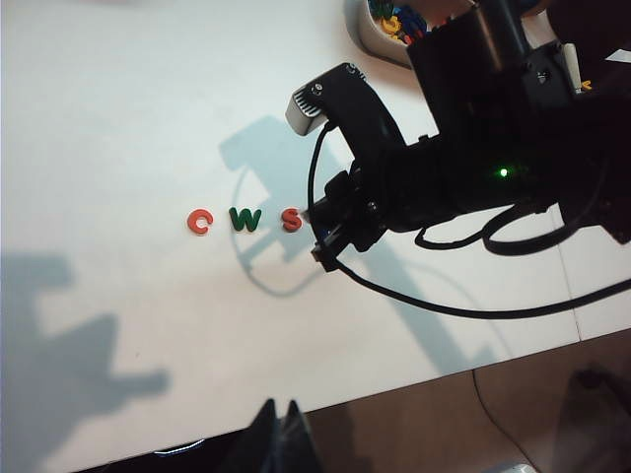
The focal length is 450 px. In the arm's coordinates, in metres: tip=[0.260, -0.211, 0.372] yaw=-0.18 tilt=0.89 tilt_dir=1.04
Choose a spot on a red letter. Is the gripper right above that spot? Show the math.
Red letter: pixel (198, 214)
Spot straight below the gripper: (156, 386)
Offset right in the image ≈ 0.017 m
Offset up in the image ≈ 0.161 m
Image right, in the arm's axes = (cos(yaw), sin(yaw)) = (cos(-0.18), sin(-0.18)) = (0.984, -0.179)
Image up, in the arm's axes = (-sin(yaw), cos(yaw)) = (0.179, 0.984)
Move = offset right × image right + offset up × image up = 0.017 × (0.984, -0.179) + 0.161 × (0.179, 0.984) = (0.046, 0.155) m
New position = tip + move = (0.260, -0.211) + (0.046, 0.155) = (0.306, -0.056) m
Length of the move = √(0.046² + 0.155²) = 0.162 m
Lined up (within 0.02 m)? 0.162 ≥ 0.02, so no
